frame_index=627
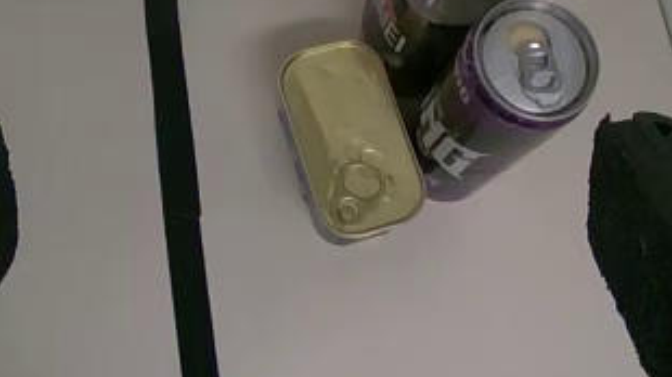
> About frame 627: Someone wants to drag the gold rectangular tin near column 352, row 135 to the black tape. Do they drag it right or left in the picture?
Left.
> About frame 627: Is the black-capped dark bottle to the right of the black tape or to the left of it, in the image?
Right.
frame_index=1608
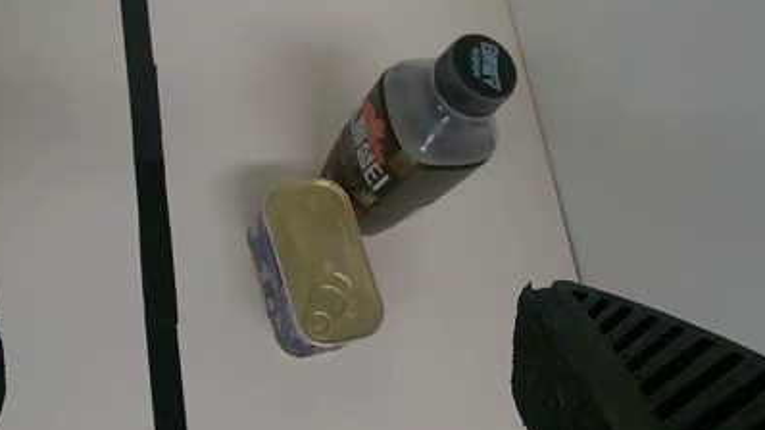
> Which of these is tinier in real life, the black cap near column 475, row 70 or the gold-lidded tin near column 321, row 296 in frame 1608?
The black cap.
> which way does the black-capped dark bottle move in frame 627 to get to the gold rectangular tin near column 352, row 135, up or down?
Down.
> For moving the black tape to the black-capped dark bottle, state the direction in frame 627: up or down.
Up.
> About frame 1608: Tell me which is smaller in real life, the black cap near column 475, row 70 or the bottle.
The black cap.
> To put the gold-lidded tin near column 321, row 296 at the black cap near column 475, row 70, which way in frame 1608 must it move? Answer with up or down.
Up.
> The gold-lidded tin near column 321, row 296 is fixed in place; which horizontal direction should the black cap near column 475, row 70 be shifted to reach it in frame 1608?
Left.
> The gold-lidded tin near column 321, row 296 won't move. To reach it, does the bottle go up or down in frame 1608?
Down.
